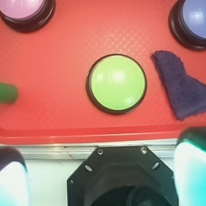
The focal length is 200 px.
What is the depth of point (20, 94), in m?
0.289
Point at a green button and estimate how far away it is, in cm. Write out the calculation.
Position in the image: (117, 82)
Endpoints: (86, 84), (146, 84)
Span in the image = 146 - 86 = 60 px
Real span: about 7.9 cm
Depth = focal length * real span / span in the image = 200 * 7.9 / 60 = 26.3 cm
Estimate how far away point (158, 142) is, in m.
0.282
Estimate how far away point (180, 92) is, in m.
0.286
